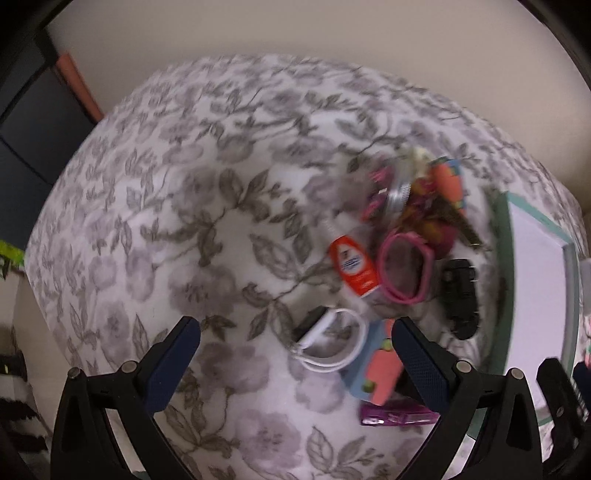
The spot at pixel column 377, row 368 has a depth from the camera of 0.15 m.
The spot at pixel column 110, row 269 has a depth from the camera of 0.22 m.
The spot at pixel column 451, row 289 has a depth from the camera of 0.17 m.
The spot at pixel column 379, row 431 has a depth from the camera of 0.15 m.
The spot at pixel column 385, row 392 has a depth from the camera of 0.15 m.
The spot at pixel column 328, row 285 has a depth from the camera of 0.20 m.
